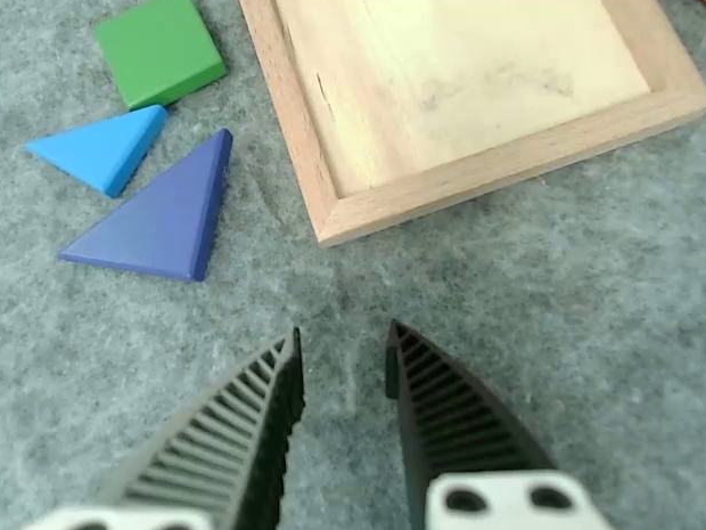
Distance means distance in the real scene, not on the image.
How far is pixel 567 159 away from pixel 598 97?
20 millimetres

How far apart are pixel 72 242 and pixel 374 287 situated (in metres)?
0.094

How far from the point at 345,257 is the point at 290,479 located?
0.204ft

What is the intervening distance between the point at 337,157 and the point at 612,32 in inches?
3.30

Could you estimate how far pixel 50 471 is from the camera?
14.9 cm

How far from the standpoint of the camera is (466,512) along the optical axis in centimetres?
7.3

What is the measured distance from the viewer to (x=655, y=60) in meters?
0.138

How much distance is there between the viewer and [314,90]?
155mm

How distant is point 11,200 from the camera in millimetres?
166

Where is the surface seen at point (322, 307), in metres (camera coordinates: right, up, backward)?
(-0.009, -0.012, -0.145)

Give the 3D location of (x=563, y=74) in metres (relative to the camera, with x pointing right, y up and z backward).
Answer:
(0.059, 0.053, -0.144)

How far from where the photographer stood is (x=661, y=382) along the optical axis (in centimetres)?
13.0

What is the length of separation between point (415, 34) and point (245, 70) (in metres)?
0.053

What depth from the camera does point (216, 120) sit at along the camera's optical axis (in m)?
0.160

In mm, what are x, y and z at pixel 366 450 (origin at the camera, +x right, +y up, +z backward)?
(4, -50, -137)

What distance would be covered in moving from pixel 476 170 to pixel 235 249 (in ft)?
0.238

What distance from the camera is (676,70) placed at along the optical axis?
13.5 cm

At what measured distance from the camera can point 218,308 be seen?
0.492 ft
